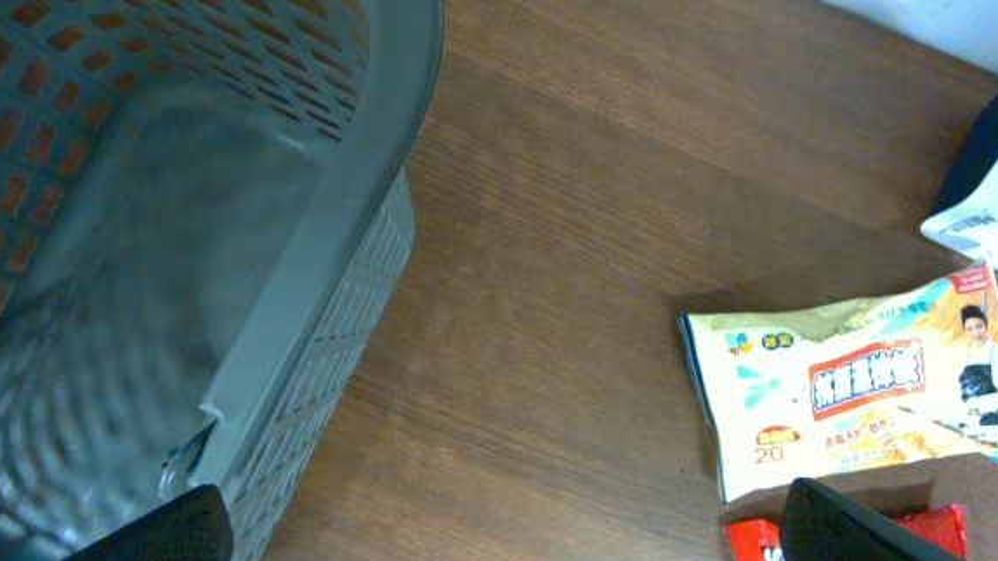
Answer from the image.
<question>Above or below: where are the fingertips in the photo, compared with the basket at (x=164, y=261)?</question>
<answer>In the photo, the fingertips are below the basket at (x=164, y=261).</answer>
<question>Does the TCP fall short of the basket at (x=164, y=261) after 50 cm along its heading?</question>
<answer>no</answer>
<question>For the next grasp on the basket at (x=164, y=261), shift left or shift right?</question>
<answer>Looks like left.</answer>
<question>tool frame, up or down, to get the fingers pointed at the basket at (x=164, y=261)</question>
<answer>The gripper should go down.</answer>
